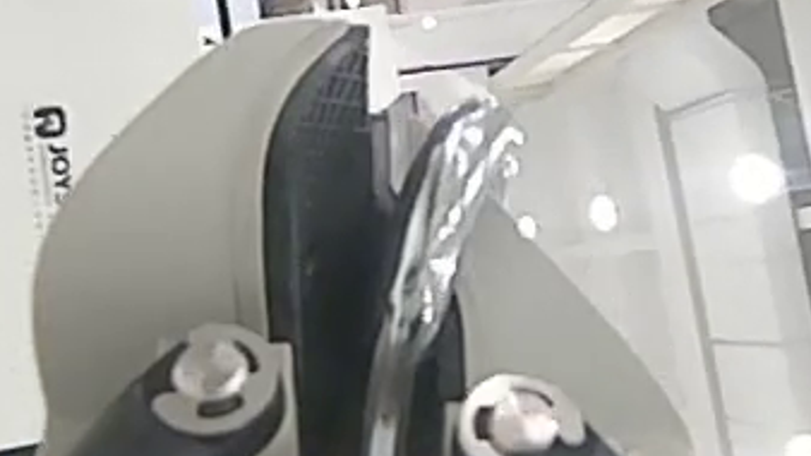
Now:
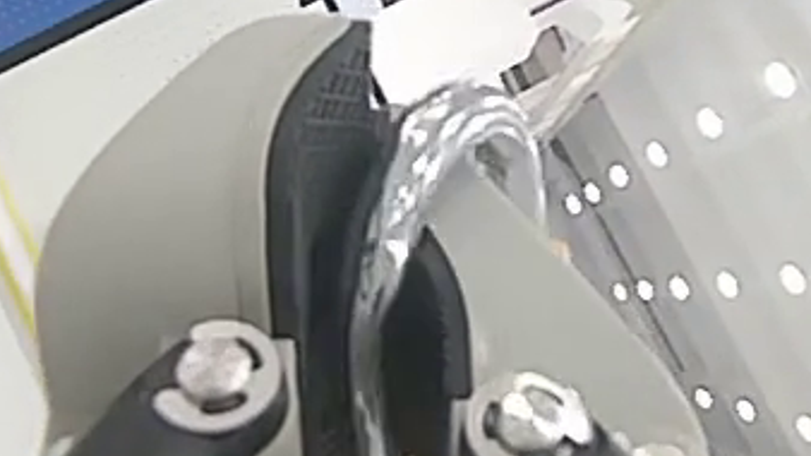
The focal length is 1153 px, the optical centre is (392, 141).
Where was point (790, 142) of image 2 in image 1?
[594, 273]
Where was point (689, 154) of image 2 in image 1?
hidden
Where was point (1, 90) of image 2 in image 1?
out of view
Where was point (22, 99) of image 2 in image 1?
out of view
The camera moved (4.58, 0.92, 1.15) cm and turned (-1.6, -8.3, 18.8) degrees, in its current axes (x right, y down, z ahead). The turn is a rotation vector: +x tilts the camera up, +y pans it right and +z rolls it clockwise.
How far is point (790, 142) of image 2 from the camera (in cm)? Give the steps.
Match in image 1: (594, 273)
Lens distortion: small
Without the rotation = (594, 273) rotated by (1.6, 8.3, -18.8) degrees = (797, 143)
Shift in x = 797 - 790 = 7 px, too small to triangulate
Depth by eye ≈ 698.9 cm
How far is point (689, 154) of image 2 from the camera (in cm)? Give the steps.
Match in image 1: hidden, so can't triangulate
Depth by eye ≈ 750.5 cm
